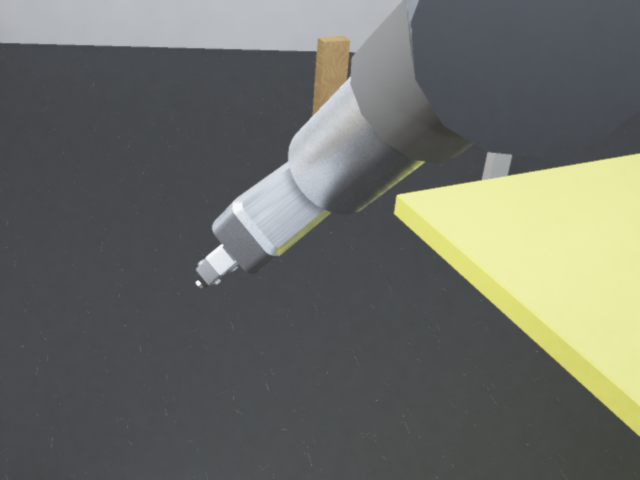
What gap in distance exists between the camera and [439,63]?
0.239m

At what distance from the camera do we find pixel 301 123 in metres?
2.670

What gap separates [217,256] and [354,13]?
3242mm

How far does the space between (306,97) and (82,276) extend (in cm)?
147.1

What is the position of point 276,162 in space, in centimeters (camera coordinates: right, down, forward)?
(-14.6, -26.0, 235.9)

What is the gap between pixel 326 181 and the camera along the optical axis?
352mm

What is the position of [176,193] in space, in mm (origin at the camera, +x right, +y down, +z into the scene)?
(-433, -140, 2123)

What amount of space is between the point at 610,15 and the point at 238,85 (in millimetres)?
2852

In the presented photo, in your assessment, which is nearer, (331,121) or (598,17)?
(598,17)

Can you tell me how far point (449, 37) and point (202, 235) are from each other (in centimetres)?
173.2

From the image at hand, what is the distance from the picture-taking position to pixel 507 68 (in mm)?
238

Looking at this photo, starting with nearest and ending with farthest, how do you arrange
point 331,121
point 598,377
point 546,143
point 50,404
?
1. point 546,143
2. point 331,121
3. point 598,377
4. point 50,404

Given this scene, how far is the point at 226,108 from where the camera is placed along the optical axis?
2748 mm

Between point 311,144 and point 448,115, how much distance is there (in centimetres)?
11.4

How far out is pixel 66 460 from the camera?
1.245 meters

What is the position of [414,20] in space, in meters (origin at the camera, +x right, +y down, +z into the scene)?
(0.031, -0.073, 0.232)

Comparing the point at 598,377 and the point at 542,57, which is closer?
the point at 542,57

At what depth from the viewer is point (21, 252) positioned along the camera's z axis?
1.795 meters

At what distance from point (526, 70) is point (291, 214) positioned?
156 millimetres

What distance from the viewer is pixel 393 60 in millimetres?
286

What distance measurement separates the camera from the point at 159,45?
3.369 m

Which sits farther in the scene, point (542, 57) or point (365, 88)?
point (365, 88)

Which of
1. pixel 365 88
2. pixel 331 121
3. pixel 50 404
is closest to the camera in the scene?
pixel 365 88
